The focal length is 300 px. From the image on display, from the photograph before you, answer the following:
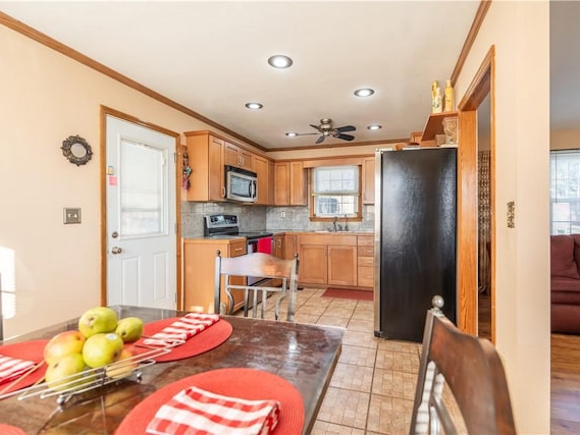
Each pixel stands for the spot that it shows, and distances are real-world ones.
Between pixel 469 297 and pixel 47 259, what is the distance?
10.3 feet

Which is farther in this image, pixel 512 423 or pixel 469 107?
pixel 469 107

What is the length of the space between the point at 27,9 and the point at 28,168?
0.95 m

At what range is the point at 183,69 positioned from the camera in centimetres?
257

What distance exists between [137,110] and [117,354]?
106 inches

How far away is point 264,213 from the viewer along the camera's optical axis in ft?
18.4

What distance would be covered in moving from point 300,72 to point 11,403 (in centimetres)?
261

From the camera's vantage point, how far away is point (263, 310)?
1.54m

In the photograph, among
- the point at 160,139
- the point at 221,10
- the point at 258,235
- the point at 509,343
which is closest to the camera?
the point at 509,343

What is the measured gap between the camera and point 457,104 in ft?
8.17

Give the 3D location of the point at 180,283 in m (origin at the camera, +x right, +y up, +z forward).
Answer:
(-1.20, -0.73, 3.39)

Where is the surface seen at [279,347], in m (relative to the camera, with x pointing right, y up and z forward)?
(-0.03, -0.41, 0.96)

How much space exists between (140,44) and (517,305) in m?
2.78

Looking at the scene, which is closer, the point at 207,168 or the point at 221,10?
the point at 221,10

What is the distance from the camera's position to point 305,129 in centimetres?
431

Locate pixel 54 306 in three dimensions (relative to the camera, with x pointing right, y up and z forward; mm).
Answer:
(-1660, -627, 2199)

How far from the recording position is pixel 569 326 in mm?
2775

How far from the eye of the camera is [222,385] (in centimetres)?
74

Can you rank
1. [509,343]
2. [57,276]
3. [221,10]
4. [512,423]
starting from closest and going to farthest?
[512,423]
[509,343]
[221,10]
[57,276]

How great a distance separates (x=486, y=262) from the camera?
4329mm

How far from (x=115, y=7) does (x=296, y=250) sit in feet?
12.2

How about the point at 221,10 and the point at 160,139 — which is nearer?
the point at 221,10

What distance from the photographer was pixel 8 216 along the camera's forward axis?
1.94 metres
